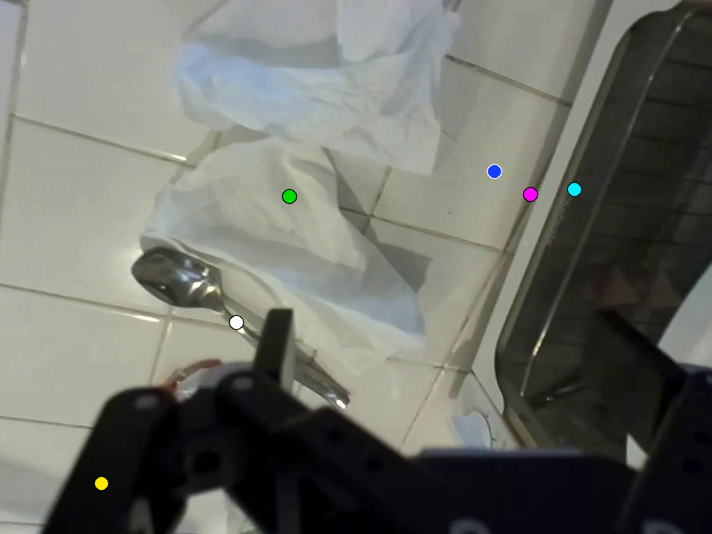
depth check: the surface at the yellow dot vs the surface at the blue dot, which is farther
The surface at the blue dot
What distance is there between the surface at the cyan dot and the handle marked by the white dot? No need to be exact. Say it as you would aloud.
Twenty-four centimetres
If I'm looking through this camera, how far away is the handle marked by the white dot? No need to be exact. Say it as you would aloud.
Thirty-nine centimetres
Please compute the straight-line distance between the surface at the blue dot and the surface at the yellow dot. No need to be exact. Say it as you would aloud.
Thirty-four centimetres
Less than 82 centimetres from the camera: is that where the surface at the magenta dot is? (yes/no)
Yes
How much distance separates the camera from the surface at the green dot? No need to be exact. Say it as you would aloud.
Thirty-five centimetres
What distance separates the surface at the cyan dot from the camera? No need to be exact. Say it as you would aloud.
Thirty-four centimetres
